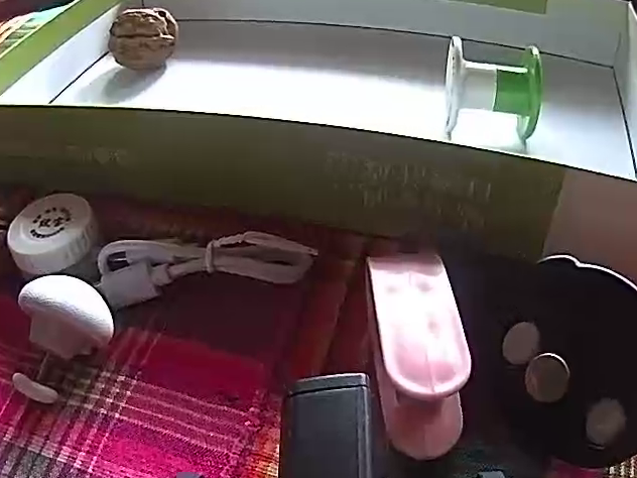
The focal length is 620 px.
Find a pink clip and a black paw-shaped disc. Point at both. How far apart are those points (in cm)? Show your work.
Pink clip: pixel (419, 341), depth ≈ 12.6 cm
Black paw-shaped disc: pixel (584, 365), depth ≈ 12.4 cm
Gap in the image plane ≈ 3.6 cm
Depth gap = 12.6 - 12.4 = 0.2 cm
Total distance = sqrt(gap in the image plane^2 + depth gap^2) = sqrt(3.6^2 + 0.2^2) = 3.6 cm
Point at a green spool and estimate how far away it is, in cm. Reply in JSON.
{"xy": [492, 84], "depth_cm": 18.9}
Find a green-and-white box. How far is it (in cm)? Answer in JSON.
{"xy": [236, 152], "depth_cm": 16.5}
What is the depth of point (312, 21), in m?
0.270
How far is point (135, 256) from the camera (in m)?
0.159
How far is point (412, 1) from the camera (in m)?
0.251
